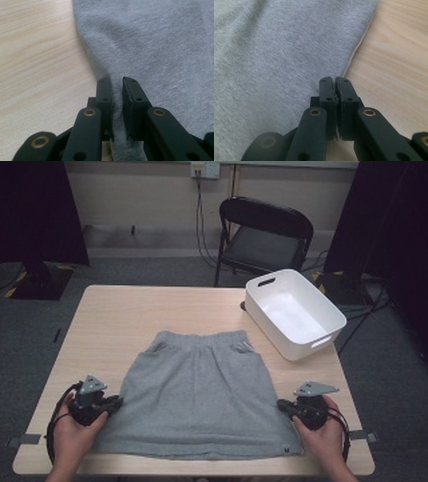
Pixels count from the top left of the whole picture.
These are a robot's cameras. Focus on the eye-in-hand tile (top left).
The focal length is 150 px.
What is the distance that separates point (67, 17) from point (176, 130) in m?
0.14

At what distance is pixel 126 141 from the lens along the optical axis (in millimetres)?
85

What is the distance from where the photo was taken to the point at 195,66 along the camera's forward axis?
124 millimetres

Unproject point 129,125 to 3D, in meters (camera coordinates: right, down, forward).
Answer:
(0.012, 0.025, 0.080)

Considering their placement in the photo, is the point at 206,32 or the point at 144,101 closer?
the point at 144,101

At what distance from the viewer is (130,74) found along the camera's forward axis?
10.9 cm

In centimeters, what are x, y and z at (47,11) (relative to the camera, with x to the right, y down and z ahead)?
(-6.4, -7.4, 15.2)

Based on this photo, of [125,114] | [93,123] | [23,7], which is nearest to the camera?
[93,123]

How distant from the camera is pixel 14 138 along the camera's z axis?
3.89 inches

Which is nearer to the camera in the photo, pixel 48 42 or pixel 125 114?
pixel 125 114

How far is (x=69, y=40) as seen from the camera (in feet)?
0.46

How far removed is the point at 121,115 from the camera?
0.298 feet

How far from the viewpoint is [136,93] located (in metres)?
0.08

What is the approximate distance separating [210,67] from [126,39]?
0.07m

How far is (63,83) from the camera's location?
0.12m

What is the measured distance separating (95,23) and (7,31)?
8.6 centimetres

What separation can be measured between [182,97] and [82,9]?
12.8 centimetres
